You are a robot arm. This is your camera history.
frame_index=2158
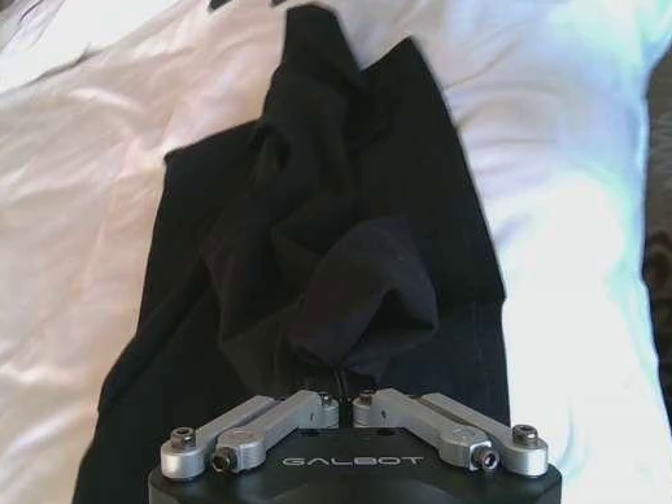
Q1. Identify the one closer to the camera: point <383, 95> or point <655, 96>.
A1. Point <383, 95>.

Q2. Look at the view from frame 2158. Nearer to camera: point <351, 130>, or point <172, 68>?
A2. Point <351, 130>.

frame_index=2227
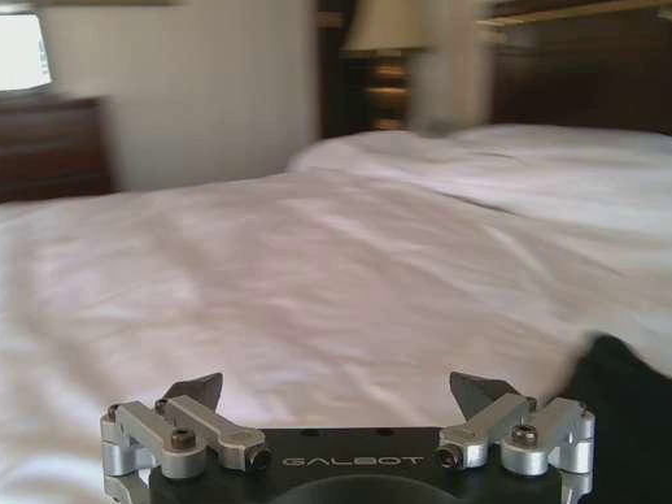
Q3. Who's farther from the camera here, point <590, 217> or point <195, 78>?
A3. Point <195, 78>.

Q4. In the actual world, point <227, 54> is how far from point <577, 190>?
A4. 289.7 cm.

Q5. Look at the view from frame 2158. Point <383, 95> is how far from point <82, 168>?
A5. 48.5 cm.

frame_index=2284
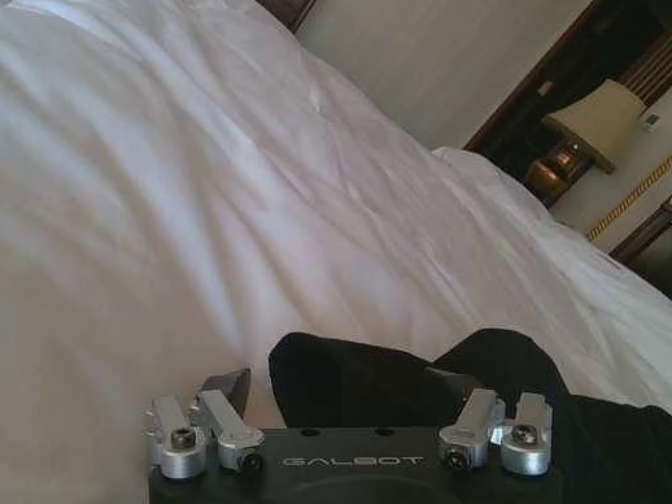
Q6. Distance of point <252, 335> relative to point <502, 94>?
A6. 399.5 cm.

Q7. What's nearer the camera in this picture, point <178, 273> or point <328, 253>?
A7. Point <178, 273>.

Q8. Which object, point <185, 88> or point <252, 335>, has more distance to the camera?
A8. Point <185, 88>.

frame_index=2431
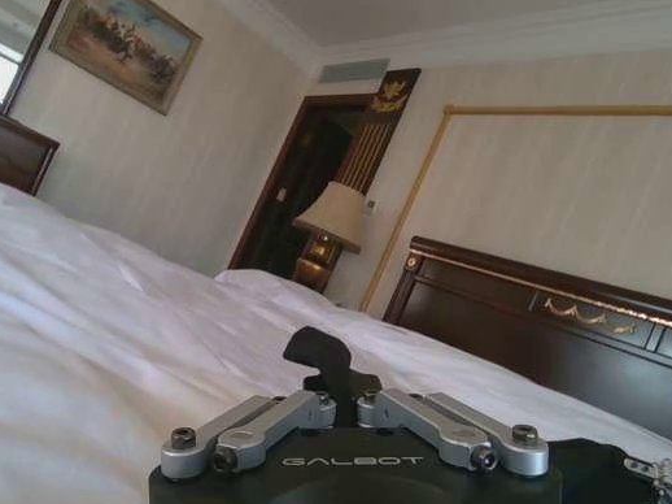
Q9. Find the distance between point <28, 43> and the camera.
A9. 294.8 cm.

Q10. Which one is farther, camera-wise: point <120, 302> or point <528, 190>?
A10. Point <528, 190>.

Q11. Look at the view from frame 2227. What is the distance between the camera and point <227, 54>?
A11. 344.0 cm.

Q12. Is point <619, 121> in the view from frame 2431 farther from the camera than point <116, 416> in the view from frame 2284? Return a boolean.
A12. True

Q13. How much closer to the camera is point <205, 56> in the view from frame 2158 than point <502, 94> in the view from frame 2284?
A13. 312.8 cm.

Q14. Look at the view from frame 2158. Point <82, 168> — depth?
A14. 72.2 cm.

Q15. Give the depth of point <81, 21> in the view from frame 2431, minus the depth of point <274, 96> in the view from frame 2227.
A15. -57.8 cm.

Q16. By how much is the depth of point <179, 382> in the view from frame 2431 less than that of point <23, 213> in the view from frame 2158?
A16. 33.6 cm.

